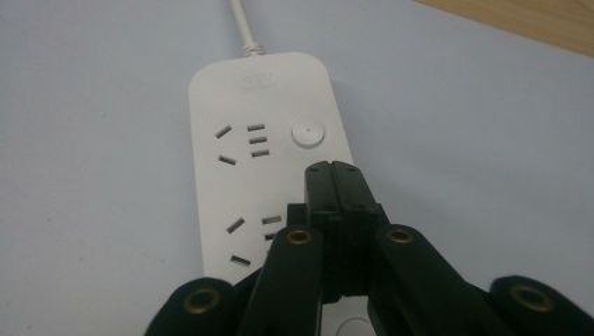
The real width of the white round button is roughly 1.3 cm.
From the lens, the power strip is about 13.0 cm away.
